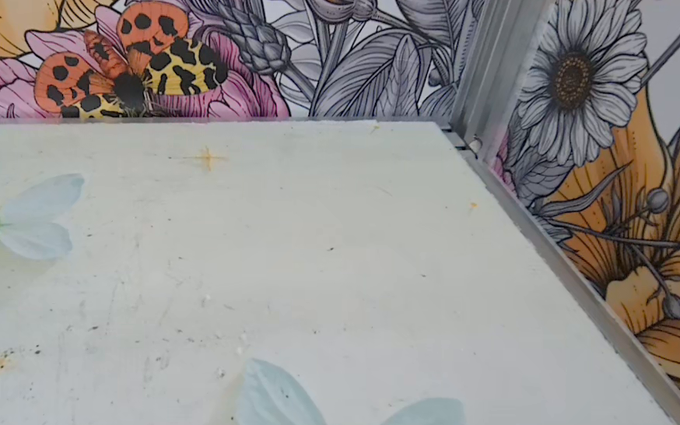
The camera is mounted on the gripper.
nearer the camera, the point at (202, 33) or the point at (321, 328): point at (321, 328)
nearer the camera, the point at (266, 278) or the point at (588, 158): point at (266, 278)
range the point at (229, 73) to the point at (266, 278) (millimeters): 216
